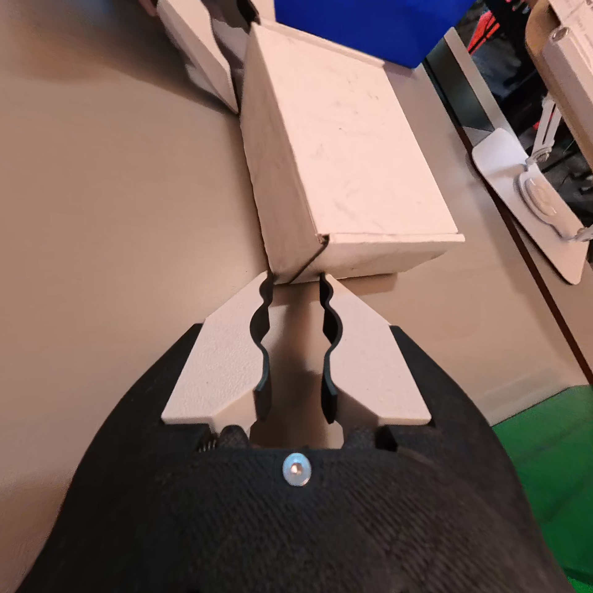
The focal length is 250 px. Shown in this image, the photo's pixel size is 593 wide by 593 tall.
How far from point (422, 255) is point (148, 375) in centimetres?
16.3

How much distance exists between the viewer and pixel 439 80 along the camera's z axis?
1.192 ft

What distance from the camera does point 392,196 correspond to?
0.145 m

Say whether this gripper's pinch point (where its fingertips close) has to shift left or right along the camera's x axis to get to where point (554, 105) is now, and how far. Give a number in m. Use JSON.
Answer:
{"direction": "right", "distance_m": 0.308}

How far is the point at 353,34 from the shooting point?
0.899 ft

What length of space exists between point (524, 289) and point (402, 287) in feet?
0.599

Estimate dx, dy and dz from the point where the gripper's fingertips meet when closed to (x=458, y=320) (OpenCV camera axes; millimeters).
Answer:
(143, 36, 67)

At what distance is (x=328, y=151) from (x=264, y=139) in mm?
44

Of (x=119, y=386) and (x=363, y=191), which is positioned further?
(x=363, y=191)

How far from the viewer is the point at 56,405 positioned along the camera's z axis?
0.103 meters

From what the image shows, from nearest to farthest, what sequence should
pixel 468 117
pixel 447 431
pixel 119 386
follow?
pixel 447 431 < pixel 119 386 < pixel 468 117

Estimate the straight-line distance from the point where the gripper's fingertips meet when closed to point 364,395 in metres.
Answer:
0.096

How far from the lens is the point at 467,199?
289 millimetres

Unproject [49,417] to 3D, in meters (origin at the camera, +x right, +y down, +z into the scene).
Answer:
(-0.101, 0.049, 0.101)

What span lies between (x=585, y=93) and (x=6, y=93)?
1.407 feet

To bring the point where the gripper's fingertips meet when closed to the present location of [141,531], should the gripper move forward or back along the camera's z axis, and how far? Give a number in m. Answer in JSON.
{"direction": "back", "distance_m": 0.111}

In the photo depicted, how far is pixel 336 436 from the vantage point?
145mm

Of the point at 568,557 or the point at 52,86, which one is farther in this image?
the point at 52,86

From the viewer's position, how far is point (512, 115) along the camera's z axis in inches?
22.80

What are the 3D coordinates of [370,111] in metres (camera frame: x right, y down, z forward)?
(0.049, -0.123, 0.165)

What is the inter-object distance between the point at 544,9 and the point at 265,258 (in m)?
0.402

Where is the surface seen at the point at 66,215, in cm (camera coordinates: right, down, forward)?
(-11.7, -4.1, 12.6)

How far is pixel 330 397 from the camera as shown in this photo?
0.072 m

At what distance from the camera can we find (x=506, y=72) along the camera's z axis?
274.5 cm

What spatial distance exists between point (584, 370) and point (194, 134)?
0.446 m

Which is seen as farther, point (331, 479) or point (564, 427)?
point (564, 427)

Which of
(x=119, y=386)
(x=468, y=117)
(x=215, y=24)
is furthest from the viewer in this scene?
(x=468, y=117)
